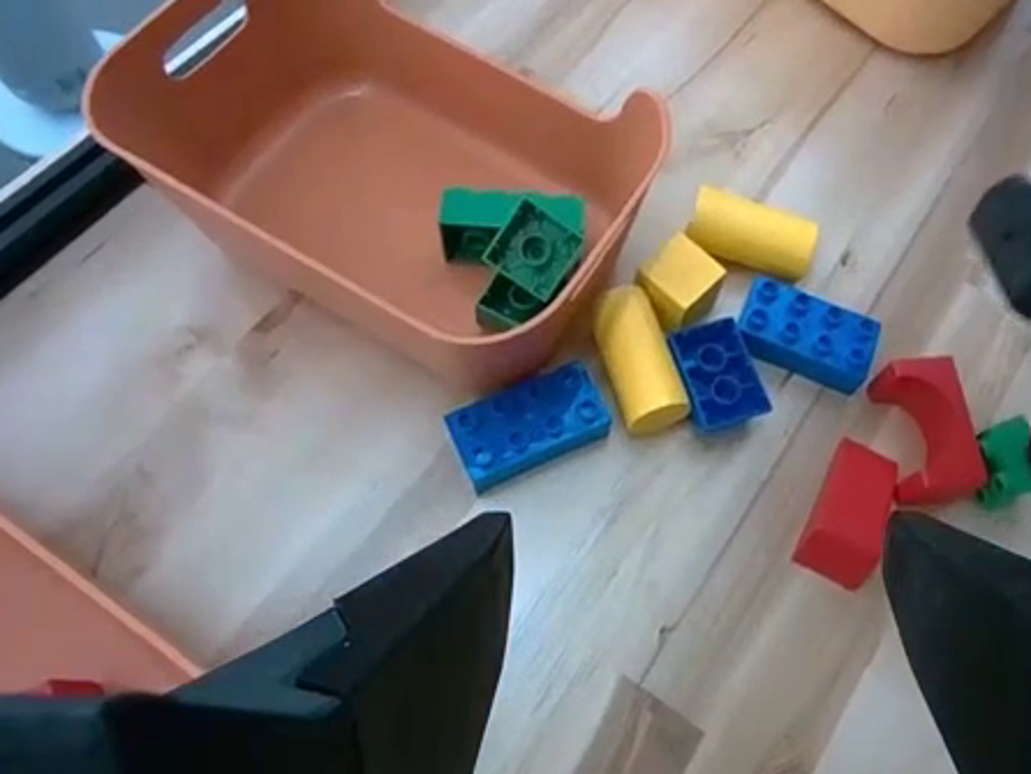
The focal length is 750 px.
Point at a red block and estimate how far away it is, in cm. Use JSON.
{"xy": [840, 546], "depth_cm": 30.9}
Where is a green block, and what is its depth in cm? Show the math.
Position in the image: (1004, 437)
Edge pixels: (987, 428), (1019, 497)
Apparent span = √((1019 - 987)² + (497 - 428)²) = 76 px
Actual span ≈ 3.2 cm
Depth = focal length · actual span / apparent span = 750 · 3.2 / 76 = 31.6 cm
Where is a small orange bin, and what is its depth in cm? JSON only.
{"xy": [340, 114], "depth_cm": 38.2}
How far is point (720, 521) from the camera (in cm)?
32.8
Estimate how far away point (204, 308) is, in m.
0.339
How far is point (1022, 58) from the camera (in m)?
0.455
